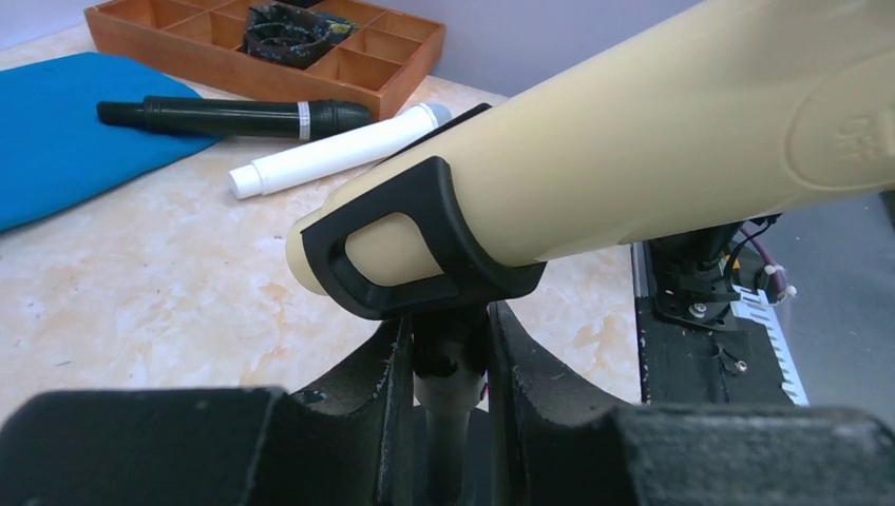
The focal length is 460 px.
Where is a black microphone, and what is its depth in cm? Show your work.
Pixel: (311, 120)
Endpoints: (234, 134), (235, 100)
Size in pixels = √((235 − 234)² + (134 − 100)²) = 34 px
Real size ≈ 3.2 cm
Distance from the camera = focal length × real size ÷ size in pixels = 460 × 3.2 ÷ 34 = 43.3 cm
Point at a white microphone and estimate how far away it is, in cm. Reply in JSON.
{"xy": [315, 160], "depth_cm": 41.0}
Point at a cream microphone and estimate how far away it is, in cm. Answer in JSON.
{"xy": [719, 123], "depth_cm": 6.0}
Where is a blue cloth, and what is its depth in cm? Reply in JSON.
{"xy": [70, 157], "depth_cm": 36.0}
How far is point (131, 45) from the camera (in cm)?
50.3
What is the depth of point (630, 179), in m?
0.069
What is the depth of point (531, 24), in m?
0.637
